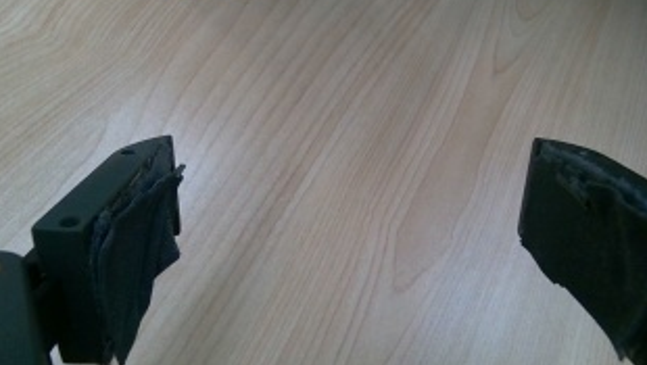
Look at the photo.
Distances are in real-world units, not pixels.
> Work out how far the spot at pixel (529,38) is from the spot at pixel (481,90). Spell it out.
Five centimetres.
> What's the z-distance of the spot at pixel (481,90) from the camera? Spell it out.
Twenty-three centimetres.
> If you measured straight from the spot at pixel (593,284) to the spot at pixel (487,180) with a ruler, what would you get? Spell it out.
Fourteen centimetres.
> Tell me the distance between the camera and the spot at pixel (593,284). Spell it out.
Seven centimetres.
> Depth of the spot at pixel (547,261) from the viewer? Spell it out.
Eight centimetres.
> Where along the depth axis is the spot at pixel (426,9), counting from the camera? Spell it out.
Twenty-four centimetres.
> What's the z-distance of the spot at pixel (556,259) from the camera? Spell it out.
Eight centimetres.
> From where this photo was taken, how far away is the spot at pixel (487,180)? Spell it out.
Twenty-one centimetres.
